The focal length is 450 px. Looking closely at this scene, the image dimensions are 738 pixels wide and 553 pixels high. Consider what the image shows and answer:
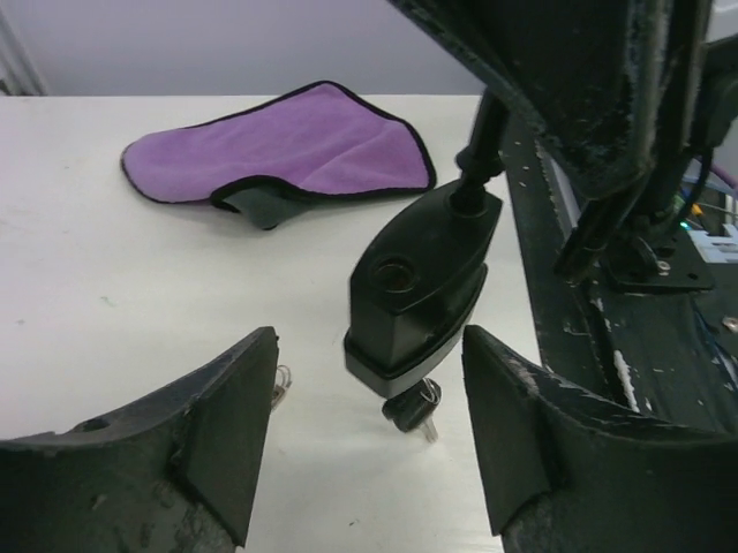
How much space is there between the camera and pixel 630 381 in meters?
0.264

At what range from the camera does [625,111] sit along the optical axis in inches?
2.91

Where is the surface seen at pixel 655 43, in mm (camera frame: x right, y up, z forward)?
(42, 35, 67)

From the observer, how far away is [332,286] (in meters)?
0.334

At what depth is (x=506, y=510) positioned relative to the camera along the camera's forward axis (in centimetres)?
9.3

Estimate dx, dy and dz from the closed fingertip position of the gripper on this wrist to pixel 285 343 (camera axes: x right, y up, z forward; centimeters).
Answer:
(-5.7, -2.6, 14.8)

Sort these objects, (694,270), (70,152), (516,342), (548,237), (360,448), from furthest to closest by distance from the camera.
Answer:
(70,152) → (548,237) → (694,270) → (516,342) → (360,448)

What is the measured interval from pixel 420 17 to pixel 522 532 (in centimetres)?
10.0

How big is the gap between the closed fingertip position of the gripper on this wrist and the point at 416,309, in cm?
4.1

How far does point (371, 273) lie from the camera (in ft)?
0.378

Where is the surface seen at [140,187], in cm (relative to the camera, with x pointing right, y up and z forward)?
(-22.0, 8.3, 41.6)

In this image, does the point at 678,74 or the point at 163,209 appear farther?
the point at 163,209

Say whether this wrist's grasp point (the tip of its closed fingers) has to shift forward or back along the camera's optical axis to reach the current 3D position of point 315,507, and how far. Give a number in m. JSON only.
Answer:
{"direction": "forward", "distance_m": 0.075}

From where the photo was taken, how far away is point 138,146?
0.466 metres

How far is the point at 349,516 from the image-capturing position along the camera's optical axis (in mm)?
220

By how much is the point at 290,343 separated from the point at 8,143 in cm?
47.8

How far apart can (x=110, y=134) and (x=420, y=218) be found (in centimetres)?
53.9

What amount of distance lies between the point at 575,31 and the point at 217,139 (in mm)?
477

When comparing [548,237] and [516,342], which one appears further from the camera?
[548,237]

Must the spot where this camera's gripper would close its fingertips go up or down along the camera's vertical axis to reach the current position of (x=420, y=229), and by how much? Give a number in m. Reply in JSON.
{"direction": "up", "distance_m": 0.032}

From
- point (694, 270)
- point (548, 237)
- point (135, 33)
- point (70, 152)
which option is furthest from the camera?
point (135, 33)

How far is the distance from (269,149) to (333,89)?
14.7cm

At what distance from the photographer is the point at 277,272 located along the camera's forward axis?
0.346 meters

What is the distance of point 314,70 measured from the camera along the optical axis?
631mm

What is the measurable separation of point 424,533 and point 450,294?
15.2 cm

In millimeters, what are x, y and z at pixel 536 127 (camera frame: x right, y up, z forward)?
(31, 29, 86)
